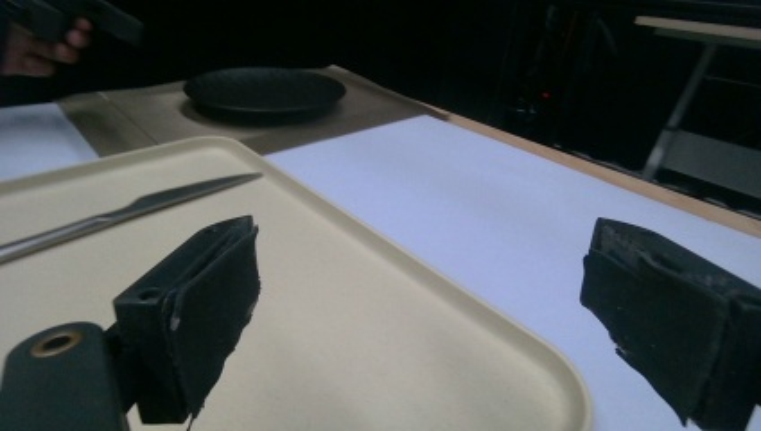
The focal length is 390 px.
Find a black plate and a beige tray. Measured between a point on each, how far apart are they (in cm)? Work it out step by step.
Black plate: pixel (246, 90), depth ≈ 54.1 cm
Beige tray: pixel (374, 351), depth ≈ 19.8 cm
Offset in the image plane ≈ 30.3 cm
Depth offset = 54.1 - 19.8 = 34.3 cm
Total distance = √(offset in the image plane² + depth offset²) = √(30.3² + 34.3²) = 45.8 cm
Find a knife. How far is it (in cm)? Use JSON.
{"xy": [157, 202], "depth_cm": 29.0}
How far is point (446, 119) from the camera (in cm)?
54.2
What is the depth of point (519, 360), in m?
0.200
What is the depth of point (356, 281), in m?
0.240
